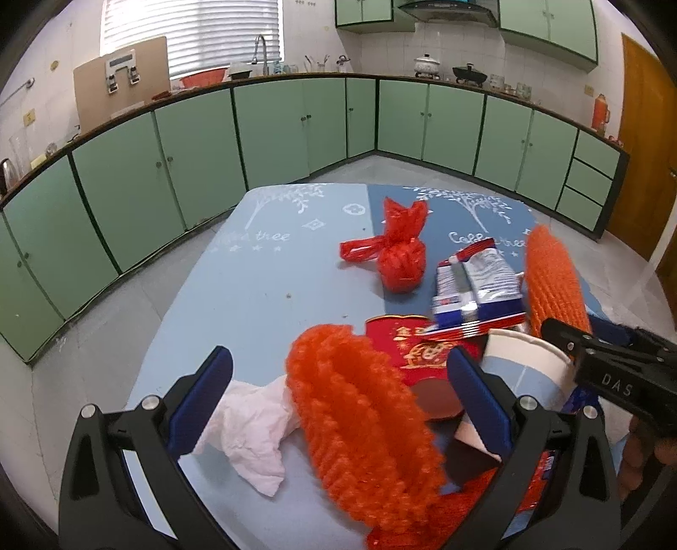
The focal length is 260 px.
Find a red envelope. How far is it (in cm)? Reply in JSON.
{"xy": [418, 351], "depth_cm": 16.9}
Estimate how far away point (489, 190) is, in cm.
170.5
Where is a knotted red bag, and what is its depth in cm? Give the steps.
Position in the image: (400, 258)
Endpoints: (381, 283), (385, 198)
Apparent size = √((385 − 381)² + (283 − 198)²) = 85 px
Real size ≈ 8.2 cm
Distance from the camera = focal length × real size ÷ apparent size = 260 × 8.2 ÷ 85 = 25.1 cm
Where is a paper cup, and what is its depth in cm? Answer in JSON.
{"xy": [525, 363], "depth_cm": 12.1}
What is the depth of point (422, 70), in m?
1.61
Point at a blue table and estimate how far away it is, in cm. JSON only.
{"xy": [262, 279], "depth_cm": 27.2}
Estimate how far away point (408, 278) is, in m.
0.23
